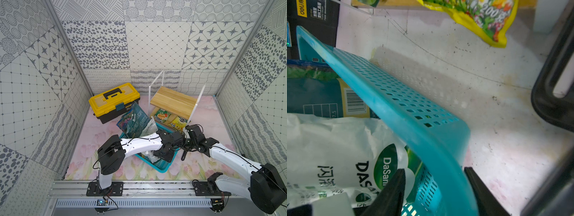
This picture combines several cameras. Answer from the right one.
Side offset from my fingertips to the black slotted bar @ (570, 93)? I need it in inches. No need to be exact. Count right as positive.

+4

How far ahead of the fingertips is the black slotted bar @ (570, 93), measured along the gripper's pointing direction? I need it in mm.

26

